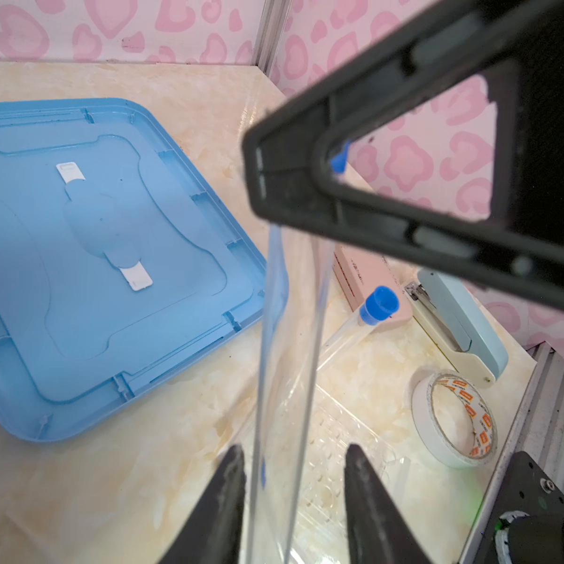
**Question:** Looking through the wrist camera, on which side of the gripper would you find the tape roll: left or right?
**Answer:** right

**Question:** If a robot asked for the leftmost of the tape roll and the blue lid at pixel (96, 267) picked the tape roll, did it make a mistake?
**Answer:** yes

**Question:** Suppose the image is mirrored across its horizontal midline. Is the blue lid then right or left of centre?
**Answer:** left

